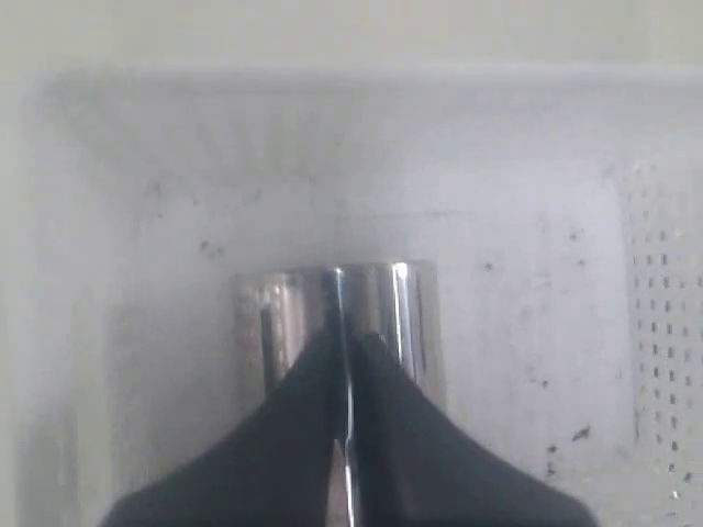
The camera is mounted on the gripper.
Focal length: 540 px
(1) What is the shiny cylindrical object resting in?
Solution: It is lying in a white bin with small holes in one side and dark specks on its floor.
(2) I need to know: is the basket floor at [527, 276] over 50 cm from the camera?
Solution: No
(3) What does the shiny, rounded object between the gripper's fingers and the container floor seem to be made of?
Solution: Shiny metal
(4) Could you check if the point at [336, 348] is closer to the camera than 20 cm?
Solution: Yes
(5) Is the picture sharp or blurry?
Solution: Blurry and slightly hazy
